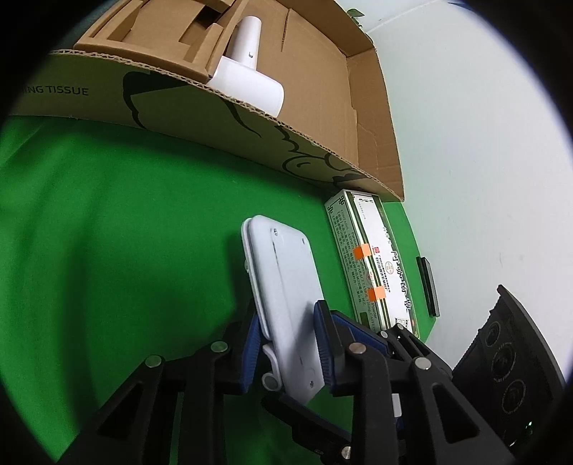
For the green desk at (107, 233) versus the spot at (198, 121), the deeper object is the spot at (198, 121).
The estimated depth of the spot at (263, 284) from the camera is 105 mm.
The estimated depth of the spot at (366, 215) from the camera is 222 mm.
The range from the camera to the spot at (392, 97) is 651 mm.
